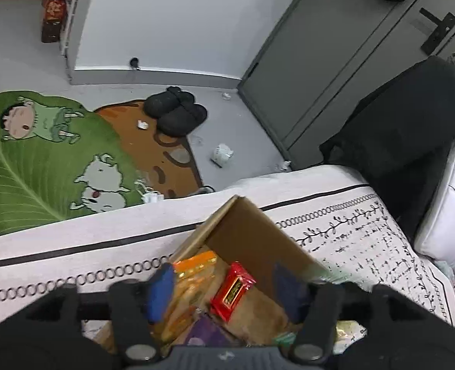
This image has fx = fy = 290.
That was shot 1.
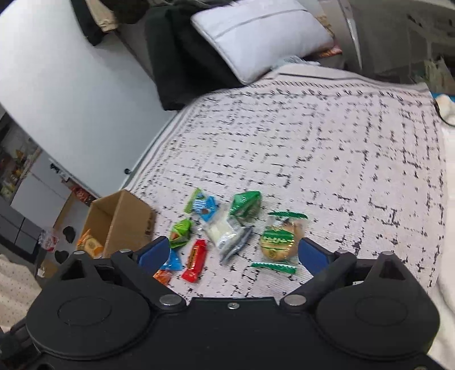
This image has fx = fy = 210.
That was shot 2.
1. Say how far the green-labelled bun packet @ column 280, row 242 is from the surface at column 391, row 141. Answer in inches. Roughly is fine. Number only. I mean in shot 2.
9
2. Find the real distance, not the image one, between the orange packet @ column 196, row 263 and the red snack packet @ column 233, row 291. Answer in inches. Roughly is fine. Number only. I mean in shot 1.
4
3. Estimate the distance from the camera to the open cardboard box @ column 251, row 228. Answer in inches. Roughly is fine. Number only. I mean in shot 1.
11
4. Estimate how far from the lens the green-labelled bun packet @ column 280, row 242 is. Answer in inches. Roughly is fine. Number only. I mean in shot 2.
9
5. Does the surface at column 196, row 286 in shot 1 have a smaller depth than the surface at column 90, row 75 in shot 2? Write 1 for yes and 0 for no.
1
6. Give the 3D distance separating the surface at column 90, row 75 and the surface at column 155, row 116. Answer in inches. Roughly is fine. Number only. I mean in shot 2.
24
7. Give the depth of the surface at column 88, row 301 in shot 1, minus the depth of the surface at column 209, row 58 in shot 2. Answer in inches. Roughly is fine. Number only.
-16
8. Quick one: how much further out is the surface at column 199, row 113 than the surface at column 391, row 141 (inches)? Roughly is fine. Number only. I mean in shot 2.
12
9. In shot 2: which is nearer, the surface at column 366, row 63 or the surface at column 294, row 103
surface at column 294, row 103
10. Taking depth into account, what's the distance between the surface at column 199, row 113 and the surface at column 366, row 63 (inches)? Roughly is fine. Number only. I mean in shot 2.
27
